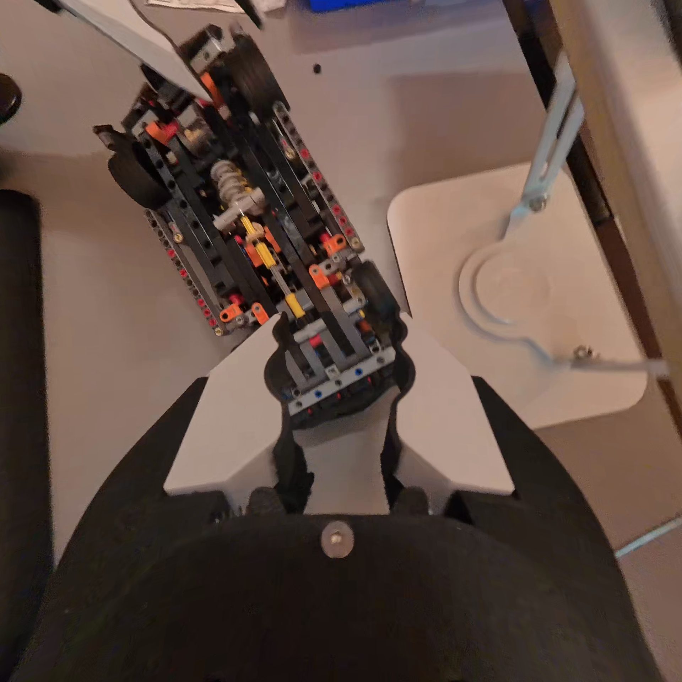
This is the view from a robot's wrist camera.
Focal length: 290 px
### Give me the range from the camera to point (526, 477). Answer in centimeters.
Depth: 6.3 cm.

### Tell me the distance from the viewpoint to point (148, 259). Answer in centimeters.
Approximately 26.7 cm.

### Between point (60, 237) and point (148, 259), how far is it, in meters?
Just about 0.093 m.

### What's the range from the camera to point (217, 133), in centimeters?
Point (217, 133) sits about 19.3 cm away.

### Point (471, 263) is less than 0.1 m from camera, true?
No.

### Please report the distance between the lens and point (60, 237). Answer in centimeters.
Close to 27.4 cm.

